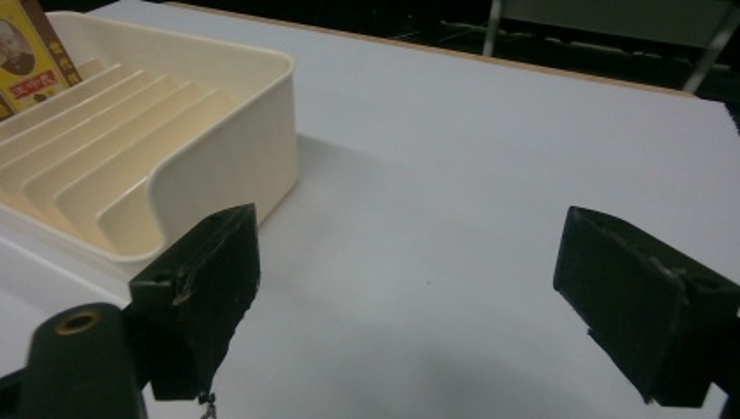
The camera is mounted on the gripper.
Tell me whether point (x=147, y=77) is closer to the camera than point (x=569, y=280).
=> no
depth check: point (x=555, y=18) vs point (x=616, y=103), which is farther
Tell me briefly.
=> Of point (x=555, y=18) and point (x=616, y=103), the one with the larger depth is point (x=555, y=18).
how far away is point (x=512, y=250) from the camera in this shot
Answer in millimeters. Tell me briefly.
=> In camera coordinates, point (x=512, y=250) has a depth of 241 mm.
